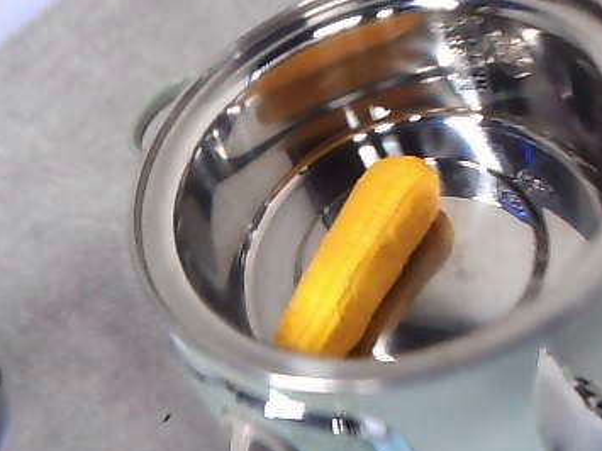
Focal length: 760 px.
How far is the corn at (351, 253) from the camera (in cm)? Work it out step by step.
Real size ≈ 4.3 cm
Opposite edges: (324, 234), (395, 283)
Size in pixels = √((395 - 324)² + (283 - 234)²) = 86 px
Depth = focal length × real size / size in pixels = 760 × 4.3 / 86 = 38.0 cm
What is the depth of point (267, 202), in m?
0.434
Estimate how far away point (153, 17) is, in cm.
71.4
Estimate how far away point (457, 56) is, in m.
0.386
